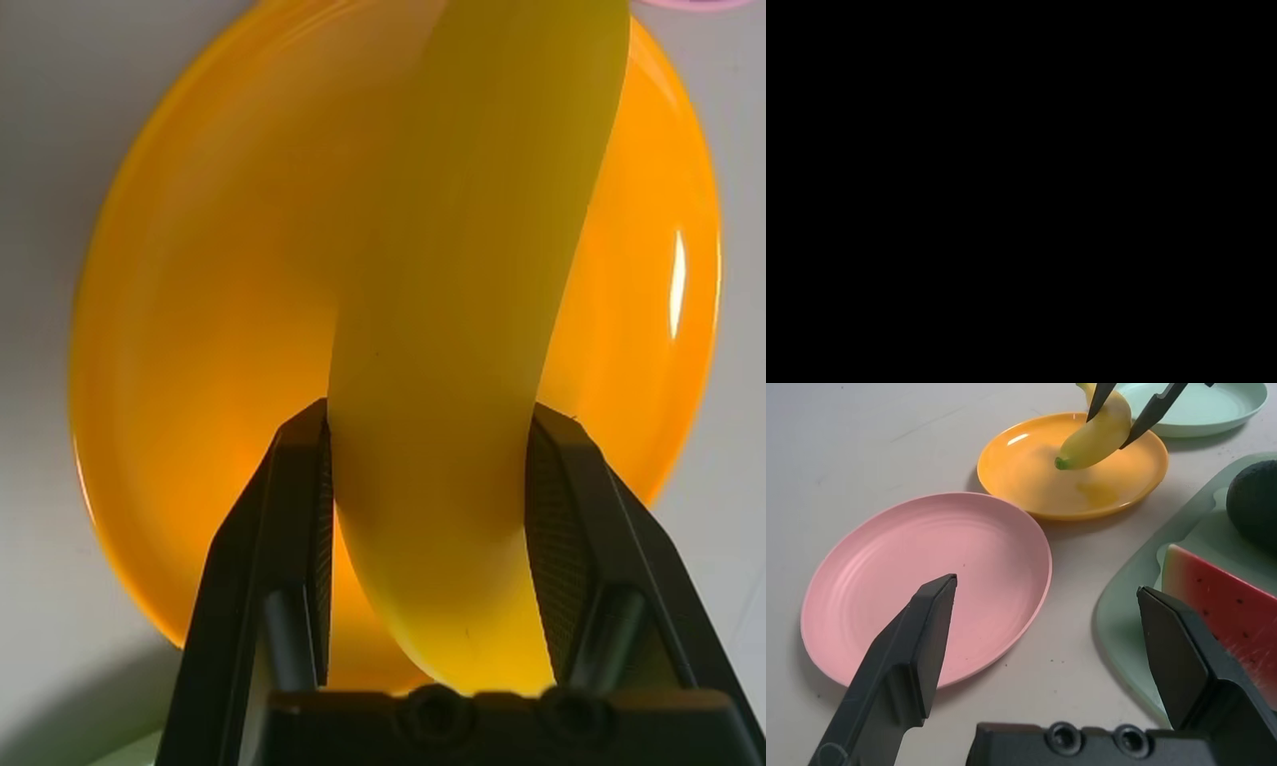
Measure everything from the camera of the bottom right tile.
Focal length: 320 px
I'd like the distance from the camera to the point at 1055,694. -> About 21 cm
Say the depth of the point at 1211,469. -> About 33 cm
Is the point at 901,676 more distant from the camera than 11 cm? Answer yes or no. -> No
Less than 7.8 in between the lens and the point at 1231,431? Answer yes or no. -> No
